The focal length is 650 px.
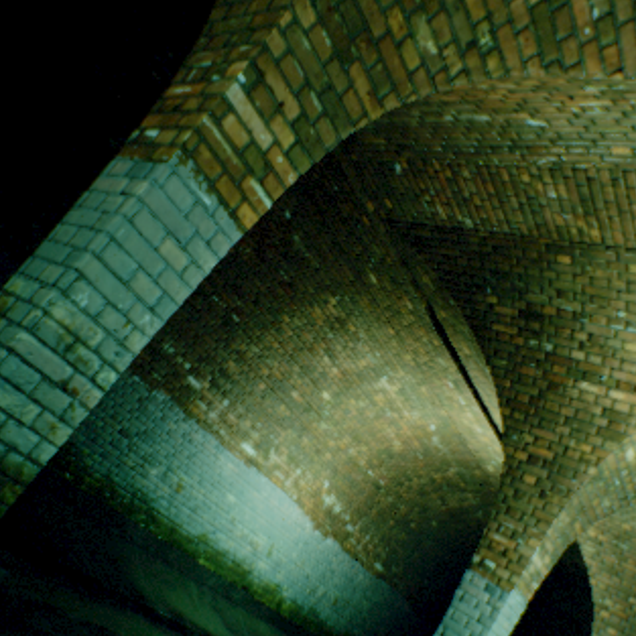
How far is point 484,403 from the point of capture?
938cm

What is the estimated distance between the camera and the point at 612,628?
9371 millimetres

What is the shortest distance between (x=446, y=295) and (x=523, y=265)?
3.98ft

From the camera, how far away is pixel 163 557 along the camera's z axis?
911 cm

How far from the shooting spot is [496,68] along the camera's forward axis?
3.36 metres

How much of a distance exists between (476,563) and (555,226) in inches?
126

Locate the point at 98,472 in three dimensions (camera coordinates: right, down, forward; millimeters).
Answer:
(-2841, 2020, 8266)

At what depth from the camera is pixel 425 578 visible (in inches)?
568

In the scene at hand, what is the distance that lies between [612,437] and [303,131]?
4.37 m

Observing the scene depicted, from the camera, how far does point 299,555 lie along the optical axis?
1133cm

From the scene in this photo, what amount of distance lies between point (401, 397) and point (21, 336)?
8609mm

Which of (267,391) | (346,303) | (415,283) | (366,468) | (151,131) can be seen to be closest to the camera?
(151,131)

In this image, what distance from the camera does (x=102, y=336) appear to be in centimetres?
255

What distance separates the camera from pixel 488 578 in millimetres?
5911

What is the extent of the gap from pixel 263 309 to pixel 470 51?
6081 millimetres

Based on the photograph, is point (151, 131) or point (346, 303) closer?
point (151, 131)

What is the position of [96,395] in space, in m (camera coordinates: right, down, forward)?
(-0.89, 0.32, 2.58)

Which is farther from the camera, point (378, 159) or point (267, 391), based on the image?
point (267, 391)

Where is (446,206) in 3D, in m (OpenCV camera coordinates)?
(1.21, -1.03, 6.25)

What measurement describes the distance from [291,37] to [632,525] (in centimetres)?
892

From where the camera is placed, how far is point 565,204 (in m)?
5.30

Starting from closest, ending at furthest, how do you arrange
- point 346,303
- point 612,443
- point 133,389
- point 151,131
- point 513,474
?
point 151,131
point 612,443
point 513,474
point 133,389
point 346,303

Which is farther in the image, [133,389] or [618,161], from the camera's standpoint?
[133,389]
